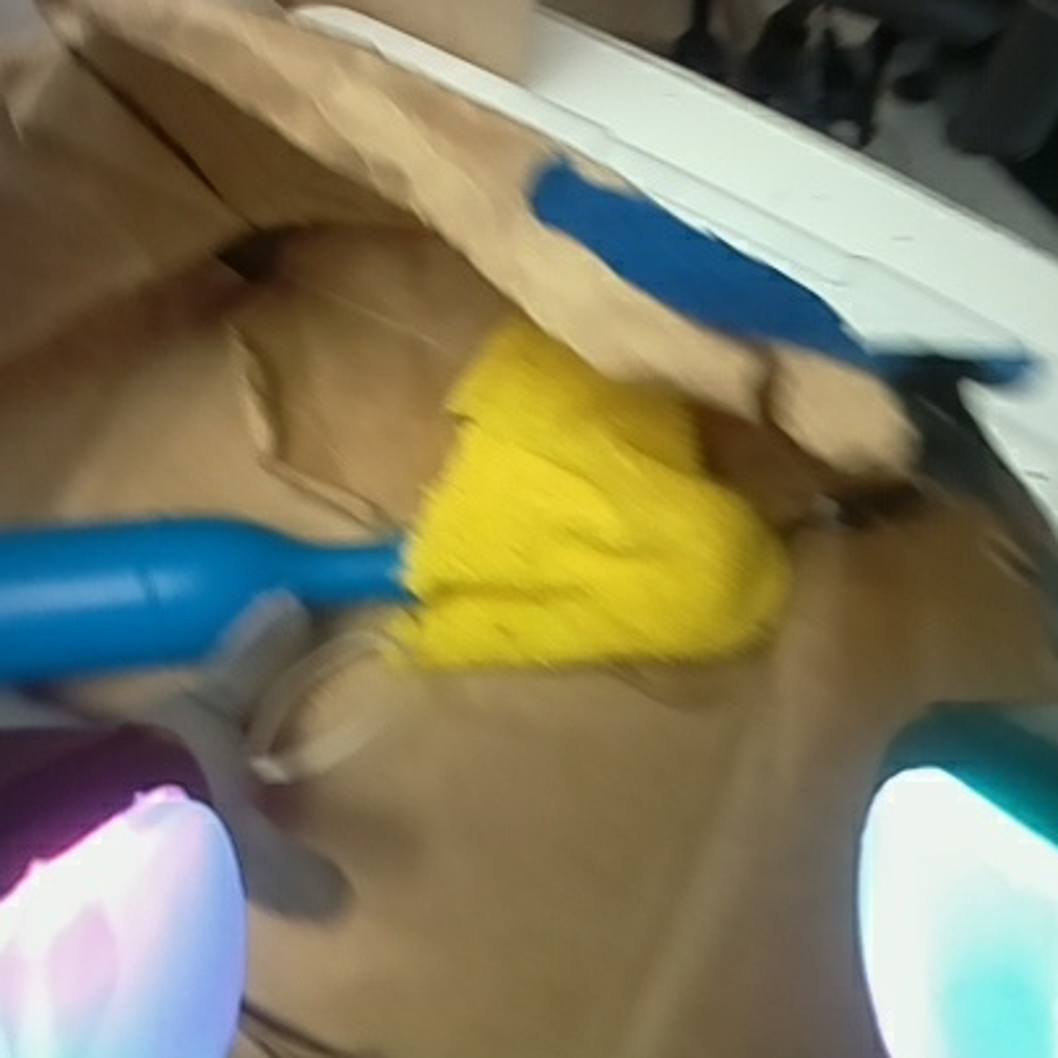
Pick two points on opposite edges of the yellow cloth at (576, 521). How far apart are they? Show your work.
True span ≈ 8.2 cm
Opposite edges: (438, 482), (789, 582)
Apparent span = √((789 − 438)² + (582 − 482)²) = 365 px
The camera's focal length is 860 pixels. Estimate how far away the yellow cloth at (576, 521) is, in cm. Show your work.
Depth = focal length × true span ÷ apparent span = 860 × 8.2 ÷ 365 = 19.3 cm
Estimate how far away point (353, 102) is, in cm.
11.5
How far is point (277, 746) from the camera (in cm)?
18.9
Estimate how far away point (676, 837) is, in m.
0.193
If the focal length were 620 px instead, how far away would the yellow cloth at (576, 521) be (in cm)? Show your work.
Depth = focal length × true span ÷ apparent span = 620 × 8.2 ÷ 365 = 13.9 cm
